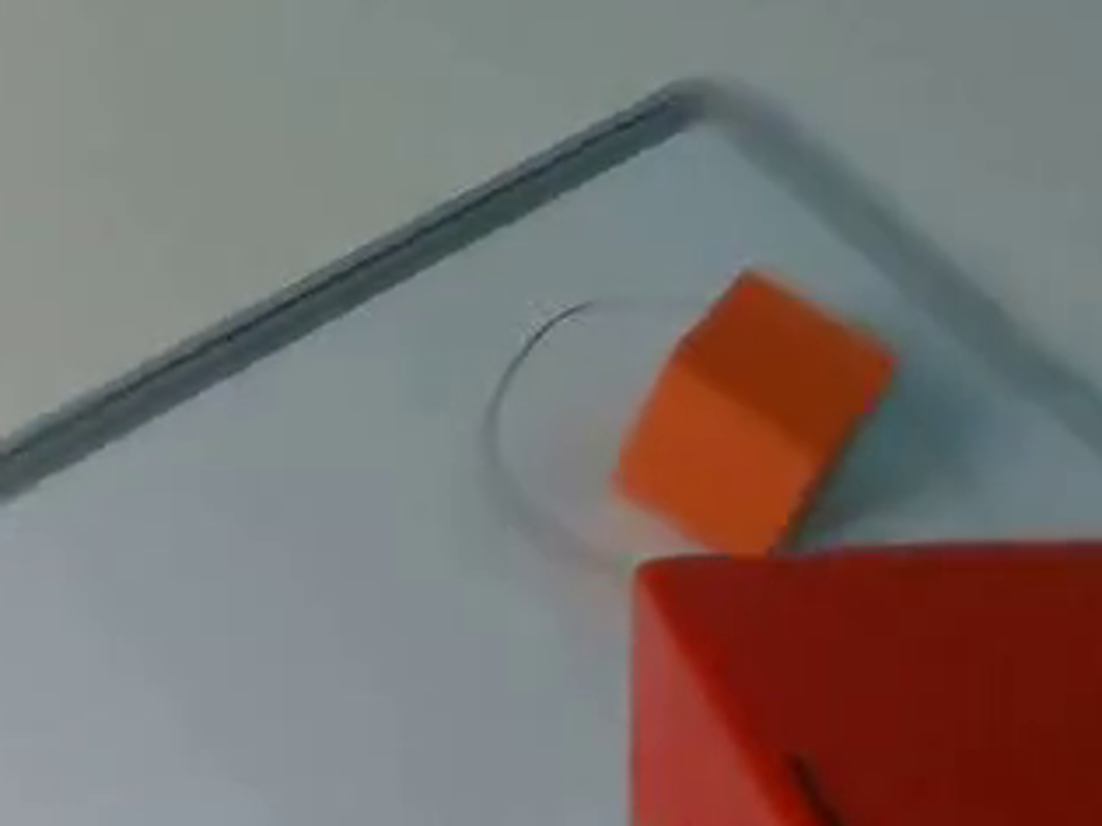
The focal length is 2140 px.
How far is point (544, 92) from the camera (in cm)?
71.9
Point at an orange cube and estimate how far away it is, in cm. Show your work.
Position in the image: (764, 393)
Opposite edges: (676, 525), (820, 310)
Apparent span = √((820 − 676)² + (525 − 310)²) = 259 px
True span ≈ 7.2 cm
Distance from the camera = focal length × true span / apparent span = 2140 × 7.2 / 259 = 59.5 cm
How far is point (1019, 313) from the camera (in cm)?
68.9
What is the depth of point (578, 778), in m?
0.546
